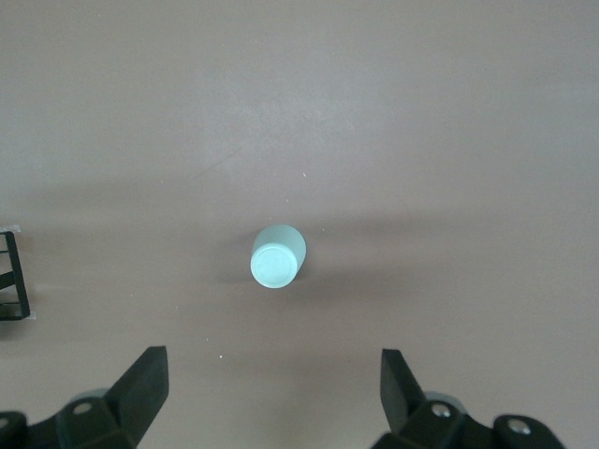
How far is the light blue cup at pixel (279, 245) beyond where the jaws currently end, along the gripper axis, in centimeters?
26 cm
